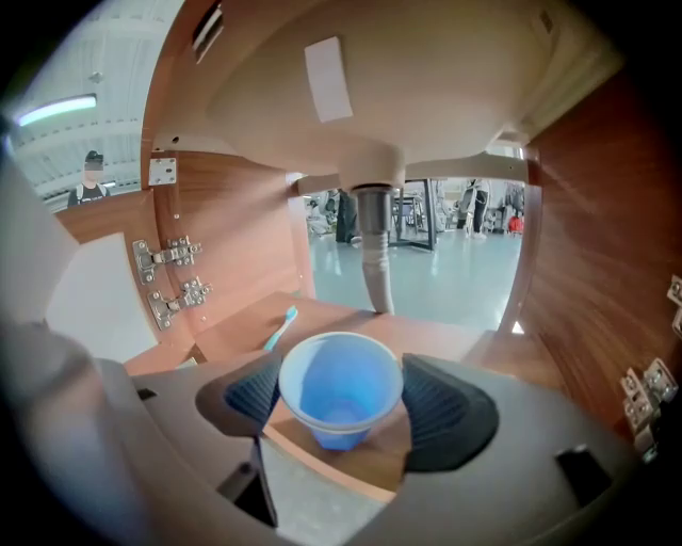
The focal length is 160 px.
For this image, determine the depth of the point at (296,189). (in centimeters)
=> 41.0 centimeters
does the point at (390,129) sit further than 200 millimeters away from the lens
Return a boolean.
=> False
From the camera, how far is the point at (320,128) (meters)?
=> 0.106 meters
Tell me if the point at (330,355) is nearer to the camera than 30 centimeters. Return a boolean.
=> True
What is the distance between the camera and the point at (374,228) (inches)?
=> 6.6 inches
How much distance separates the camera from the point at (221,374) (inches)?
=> 2.4 inches
